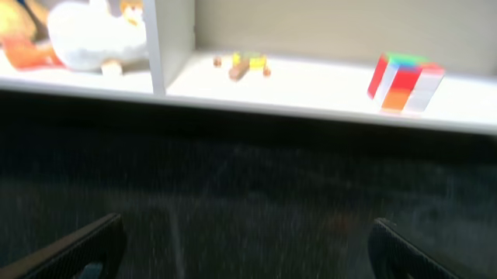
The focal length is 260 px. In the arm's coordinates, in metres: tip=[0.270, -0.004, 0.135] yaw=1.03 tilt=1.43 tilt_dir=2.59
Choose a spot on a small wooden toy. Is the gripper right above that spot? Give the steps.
Small wooden toy: at (242, 63)
Going straight down, the gripper lands: below the image
Error right in the image: about -0.010 m
Error up in the image: about 0.282 m
Image right, in the arm's axes = (cos(yaw), sin(yaw)) = (cos(1.03), sin(1.03)) = (0.515, 0.857)
Image up, in the arm's axes = (-sin(yaw), cos(yaw)) = (-0.857, 0.515)
Move = error right * image right + error up * image up = -0.010 * (0.515, 0.857) + 0.282 * (-0.857, 0.515) = (-0.247, 0.137) m
Target = tip + move = (0.270, -0.004) + (-0.247, 0.137) = (0.023, 0.133) m
Length of the move = sqrt((-0.247)^2 + 0.137^2) = 0.282 m
Lined up (within 0.02 m)? 0.282 >= 0.02, so no
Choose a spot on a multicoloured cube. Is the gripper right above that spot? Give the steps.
Multicoloured cube: at (404, 80)
Going straight down, the gripper lands: below the image
Error right in the image: about 0.166 m
Error up in the image: about 0.199 m
Image right, in the arm's axes = (cos(yaw), sin(yaw)) = (cos(1.03), sin(1.03)) = (0.515, 0.857)
Image up, in the arm's axes = (-sin(yaw), cos(yaw)) = (-0.857, 0.515)
Move = error right * image right + error up * image up = 0.166 * (0.515, 0.857) + 0.199 * (-0.857, 0.515) = (-0.085, 0.245) m
Target = tip + move = (0.270, -0.004) + (-0.085, 0.245) = (0.185, 0.241) m
Length of the move = sqrt((-0.085)^2 + 0.245^2) = 0.259 m
Lined up (within 0.02 m)? 0.259 >= 0.02, so no
